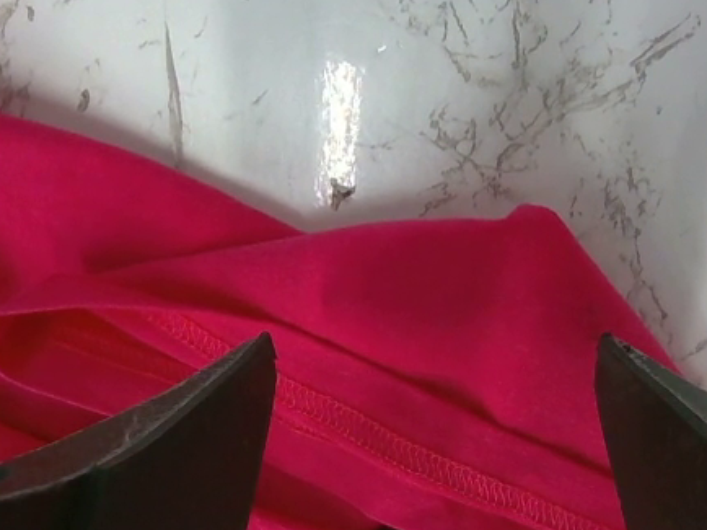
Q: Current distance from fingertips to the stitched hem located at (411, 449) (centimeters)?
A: Something like 3.7 centimeters.
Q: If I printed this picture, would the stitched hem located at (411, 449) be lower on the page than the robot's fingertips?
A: Yes.
